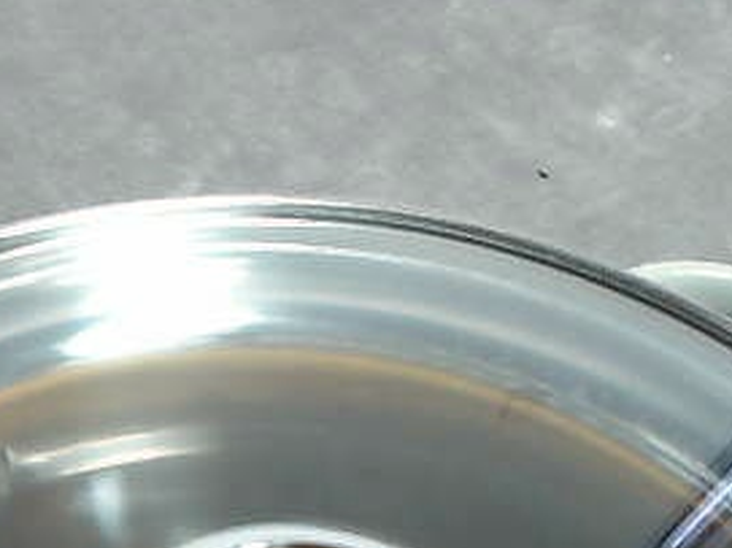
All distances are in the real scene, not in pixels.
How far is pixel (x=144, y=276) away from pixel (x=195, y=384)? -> 2 centimeters.
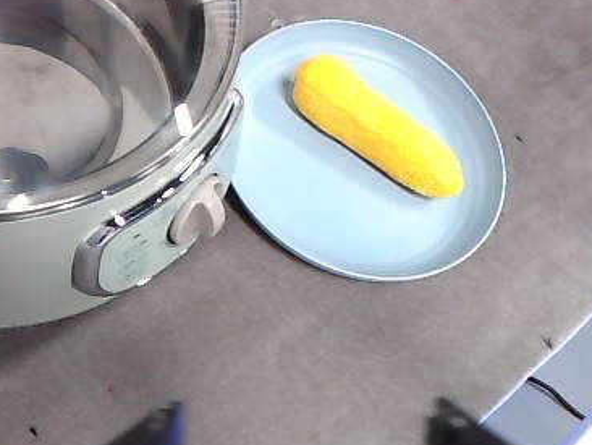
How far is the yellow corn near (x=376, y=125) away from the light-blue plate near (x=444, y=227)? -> 8 centimeters.
